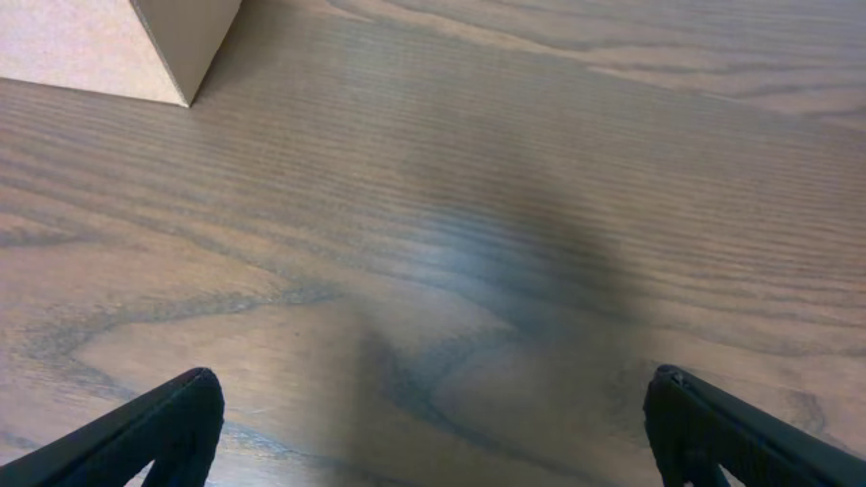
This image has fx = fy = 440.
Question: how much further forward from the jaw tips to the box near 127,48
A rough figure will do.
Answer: approximately 0.15 m

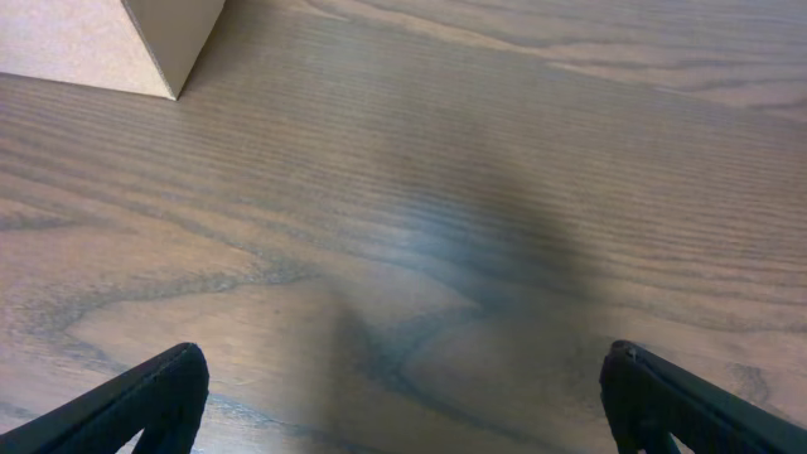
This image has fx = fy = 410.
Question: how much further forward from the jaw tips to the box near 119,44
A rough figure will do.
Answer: approximately 0.15 m

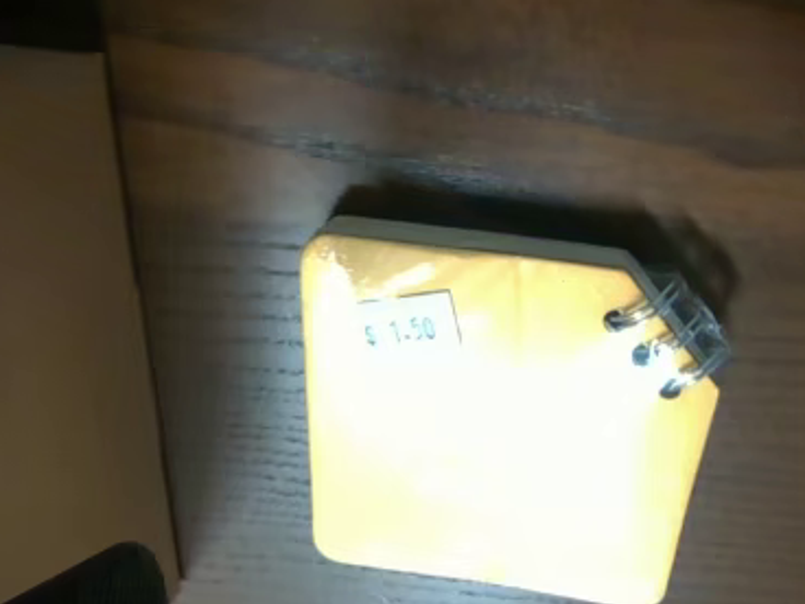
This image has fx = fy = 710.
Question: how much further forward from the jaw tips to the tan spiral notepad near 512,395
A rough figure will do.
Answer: approximately 0.05 m

